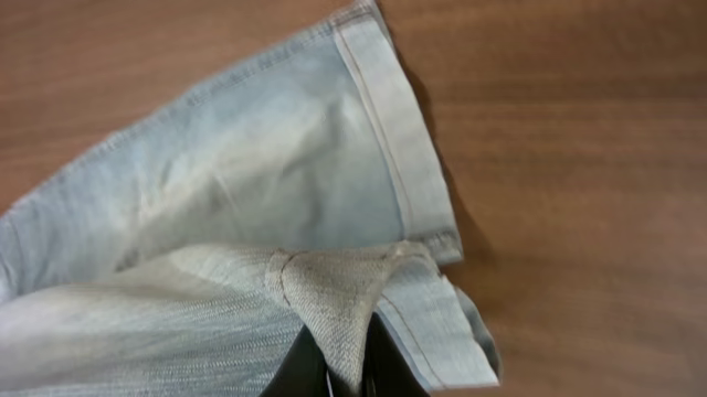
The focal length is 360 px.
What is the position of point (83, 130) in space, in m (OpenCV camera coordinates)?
(-0.283, -0.071, 0.376)

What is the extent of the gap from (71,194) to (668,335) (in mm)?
511

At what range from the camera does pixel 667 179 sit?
0.196 m

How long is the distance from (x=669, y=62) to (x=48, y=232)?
556mm

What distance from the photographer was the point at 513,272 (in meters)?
0.222

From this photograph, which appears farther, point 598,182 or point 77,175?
point 77,175

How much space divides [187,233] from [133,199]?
7.6cm

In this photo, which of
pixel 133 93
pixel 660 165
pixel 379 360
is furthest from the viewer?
pixel 133 93

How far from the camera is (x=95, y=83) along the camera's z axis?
372 mm

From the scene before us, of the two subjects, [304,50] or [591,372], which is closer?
[591,372]

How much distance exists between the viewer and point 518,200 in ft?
0.730

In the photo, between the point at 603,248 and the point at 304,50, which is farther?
the point at 304,50

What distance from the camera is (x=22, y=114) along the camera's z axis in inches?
16.38

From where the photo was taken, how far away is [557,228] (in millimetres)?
214

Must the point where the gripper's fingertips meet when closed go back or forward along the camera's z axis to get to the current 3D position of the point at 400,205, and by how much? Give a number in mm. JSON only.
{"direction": "forward", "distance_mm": 154}

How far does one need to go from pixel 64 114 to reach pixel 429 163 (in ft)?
1.313

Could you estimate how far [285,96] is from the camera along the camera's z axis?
287 mm

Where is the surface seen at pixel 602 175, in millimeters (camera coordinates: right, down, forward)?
(147, -13, 207)

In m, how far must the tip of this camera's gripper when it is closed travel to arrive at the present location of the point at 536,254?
0.167

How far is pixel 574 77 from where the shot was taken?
214 mm

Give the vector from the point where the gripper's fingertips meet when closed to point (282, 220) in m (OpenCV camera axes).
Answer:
(-0.053, -0.017, 0.187)

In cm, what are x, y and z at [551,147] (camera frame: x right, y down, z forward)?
(12.3, -3.1, 21.7)

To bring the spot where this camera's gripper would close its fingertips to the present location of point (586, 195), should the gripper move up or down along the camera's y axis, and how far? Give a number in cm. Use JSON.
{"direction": "up", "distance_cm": 3.6}

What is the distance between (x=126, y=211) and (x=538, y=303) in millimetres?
360

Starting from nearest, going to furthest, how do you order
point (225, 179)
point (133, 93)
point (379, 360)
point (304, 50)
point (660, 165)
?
point (379, 360) → point (660, 165) → point (304, 50) → point (225, 179) → point (133, 93)

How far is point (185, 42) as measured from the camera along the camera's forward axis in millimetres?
329

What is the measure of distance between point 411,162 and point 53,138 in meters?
0.401
